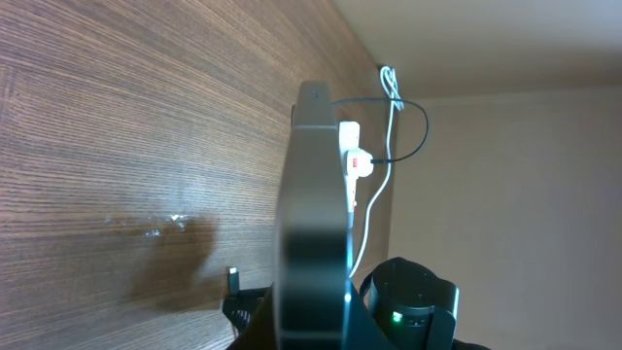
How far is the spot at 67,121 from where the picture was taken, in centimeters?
21.1 cm
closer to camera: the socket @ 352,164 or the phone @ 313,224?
The phone
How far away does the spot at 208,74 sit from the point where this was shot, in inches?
12.4 in
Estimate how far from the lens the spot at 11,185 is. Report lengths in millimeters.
187 mm
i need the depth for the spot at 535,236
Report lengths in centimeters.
78.7 cm
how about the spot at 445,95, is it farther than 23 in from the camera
Yes
